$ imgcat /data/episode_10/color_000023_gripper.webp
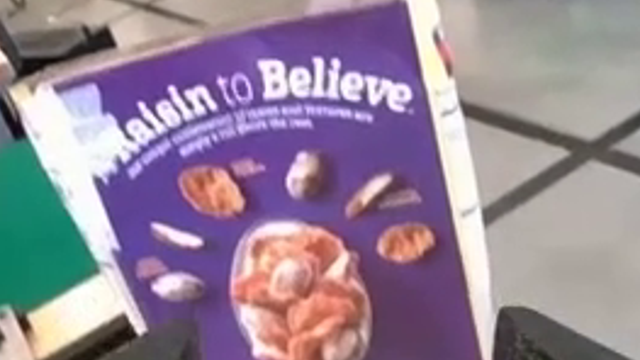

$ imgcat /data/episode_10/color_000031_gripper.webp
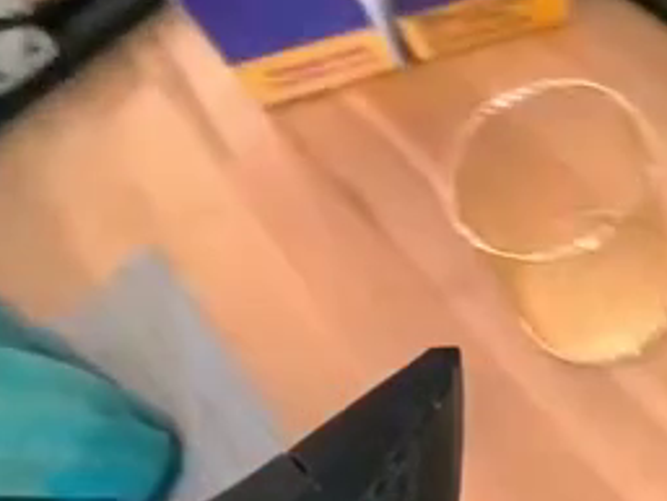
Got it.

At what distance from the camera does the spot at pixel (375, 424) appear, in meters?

The spot at pixel (375, 424) sits about 0.08 m away.

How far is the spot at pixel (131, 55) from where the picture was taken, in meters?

Close to 0.63 m.

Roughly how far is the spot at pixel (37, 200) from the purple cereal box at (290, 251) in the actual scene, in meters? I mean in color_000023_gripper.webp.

That's roughly 1.41 m.

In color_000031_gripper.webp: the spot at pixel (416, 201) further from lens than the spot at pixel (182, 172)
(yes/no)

No

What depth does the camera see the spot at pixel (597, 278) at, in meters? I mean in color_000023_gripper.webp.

Approximately 1.90 m.

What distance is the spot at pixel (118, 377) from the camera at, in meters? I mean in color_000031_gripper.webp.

Maybe 0.48 m.

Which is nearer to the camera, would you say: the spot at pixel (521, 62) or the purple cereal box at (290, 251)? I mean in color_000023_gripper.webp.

The purple cereal box at (290, 251).

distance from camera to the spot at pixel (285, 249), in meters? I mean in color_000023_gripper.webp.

It's roughly 0.45 m from the lens.

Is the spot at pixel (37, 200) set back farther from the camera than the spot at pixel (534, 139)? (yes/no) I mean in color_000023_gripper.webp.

No

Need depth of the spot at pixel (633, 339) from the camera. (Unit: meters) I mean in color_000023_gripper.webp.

I'd estimate 1.70 m.

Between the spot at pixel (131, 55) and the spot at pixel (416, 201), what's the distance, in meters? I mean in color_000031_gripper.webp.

roughly 0.27 m

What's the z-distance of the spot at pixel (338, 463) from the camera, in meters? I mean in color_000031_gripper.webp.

Maybe 0.08 m.

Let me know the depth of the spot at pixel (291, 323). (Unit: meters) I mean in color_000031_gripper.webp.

Close to 0.45 m.

